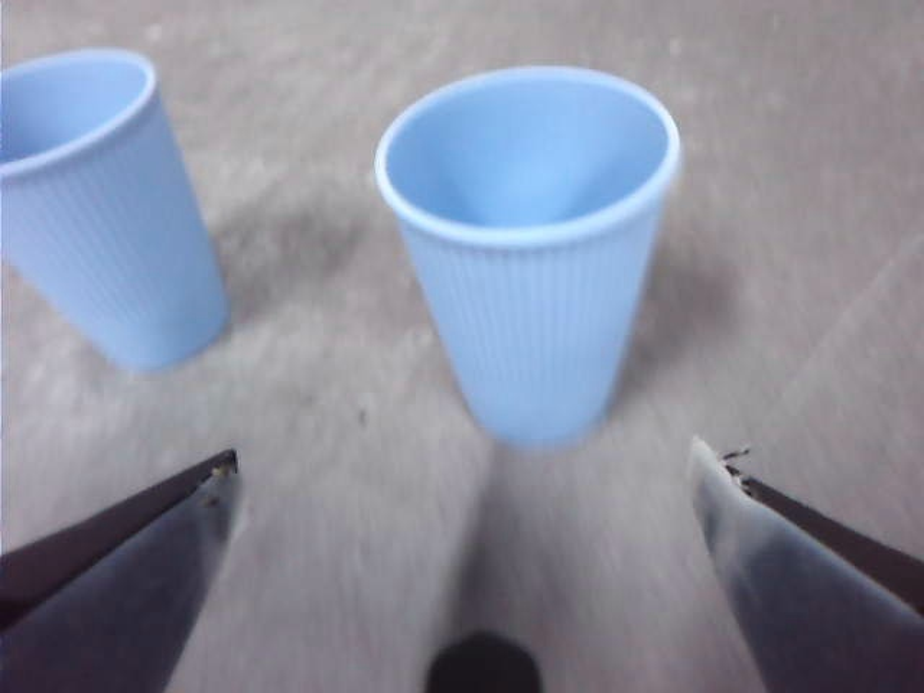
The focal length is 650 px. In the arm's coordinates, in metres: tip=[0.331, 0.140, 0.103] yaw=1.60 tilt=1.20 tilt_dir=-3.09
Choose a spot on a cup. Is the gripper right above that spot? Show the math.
Cup: pixel (524, 176)
Where the gripper would land: (491, 649)
Gap right in the image ≈ 0.018 m
Gap up in the image ≈ 0.124 m
Image right, in the arm's axes = (cos(yaw), sin(yaw)) = (cos(1.60), sin(1.60)) = (-0.029, 1.000)
Image up, in the arm's axes = (-sin(yaw), cos(yaw)) = (-1.000, -0.029)
Move = gap right × image right + gap up × image up = 0.018 × (-0.029, 1.000) + 0.124 × (-1.000, -0.029) = (-0.125, 0.014) m
Goal = tip + move = (0.331, 0.140) + (-0.125, 0.014) = (0.206, 0.154) m
Length of the move = √((-0.125)² + 0.014²) = 0.126 m
Lined up (within 0.02 m)? 0.126 ≥ 0.02, so no
